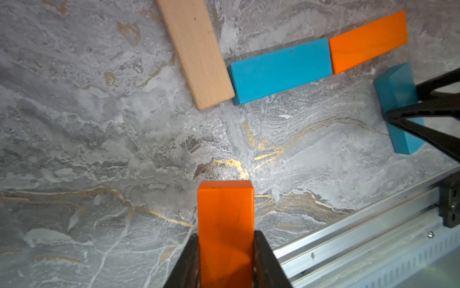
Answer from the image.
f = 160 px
### how long is the blue block at pixel <262, 75> actually, not in the image
(in inches) Round it.
4

### What is the depth value of the orange block at pixel <226, 198> in inches? Round it.
3

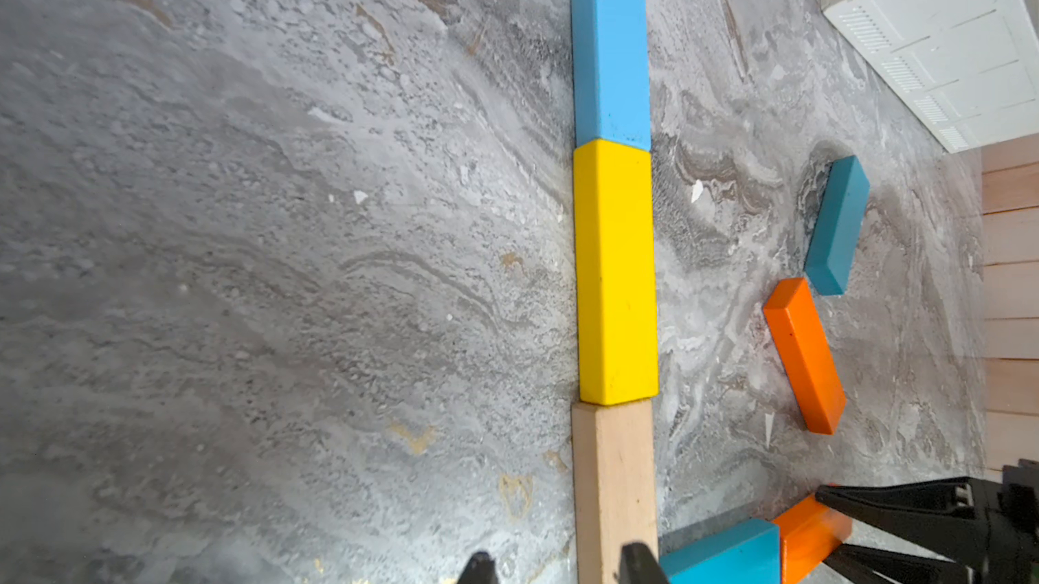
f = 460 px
### What is the depth value of the orange block at pixel <789, 308> in inches? Round it.
10

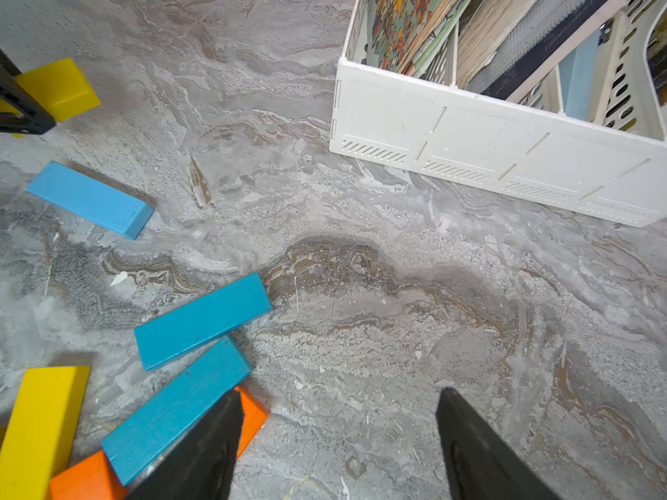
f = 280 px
### What is the depth value of the long yellow block at pixel <38, 440> in inches? Round it.
7

